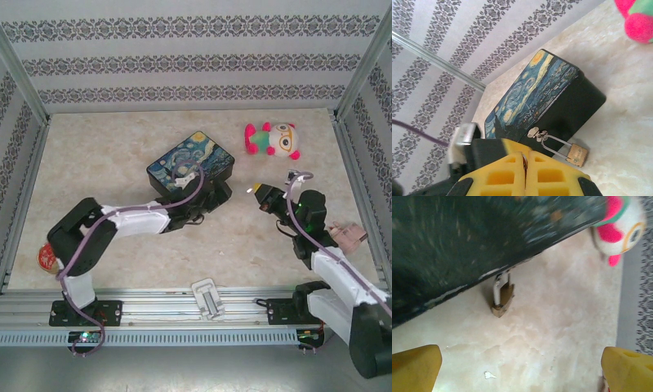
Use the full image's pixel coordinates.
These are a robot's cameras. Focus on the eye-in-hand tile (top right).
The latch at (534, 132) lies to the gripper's right.
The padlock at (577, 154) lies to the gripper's right.
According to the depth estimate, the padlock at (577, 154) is 24.8cm from the camera.
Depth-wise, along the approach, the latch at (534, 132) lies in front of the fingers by 14.3cm.
